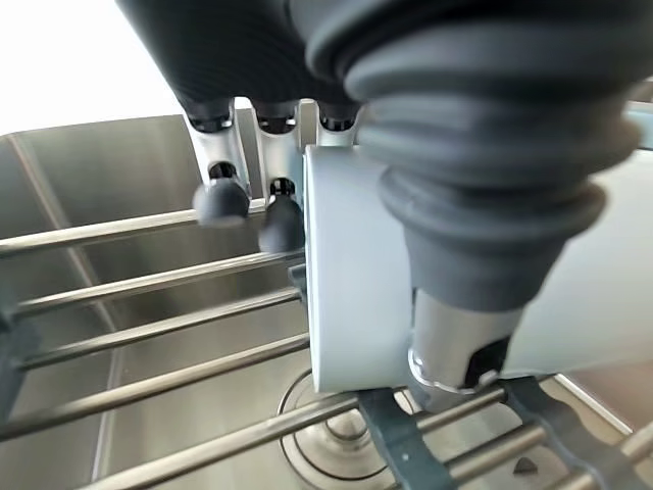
Q: Camera distance of point <576, 453>, in cm? Answer in a sentence.
A: The scene depth at point <576, 453> is 9.8 cm.
Q: What's the z-distance of point <250, 49> from the camera, in cm? Answer in a sentence.
A: From the look of it, point <250, 49> is 7.4 cm from the camera.
Q: How much farther off is point <279, 31> than point <581, 111>, in cm? Answer in a sentence.
A: Point <279, 31> is more remote from the camera than point <581, 111> by 2.7 cm.
Q: From where the camera stands, is point <236, 147> or point <507, 460> closer? Answer in a sentence.
A: Between point <236, 147> and point <507, 460>, the lens is nearest to point <507, 460>.
Q: Compute the norm of the vector from point <507, 460> to point <250, 49>. Measure in cm. Answer in a sentence.
A: Measured in 3D, the distance from point <507, 460> to point <250, 49> is 13.6 cm.
Q: Can you tell how far point <398, 321> is from the camera, in cm? Answer in a sentence.
A: Point <398, 321> has a depth from the camera of 8.8 cm.
Q: Compute the norm of the vector from point <236, 147> to point <279, 31>. Measure in cm. Answer in a sentence.
A: The distance separating point <236, 147> and point <279, 31> is roughly 6.9 cm.
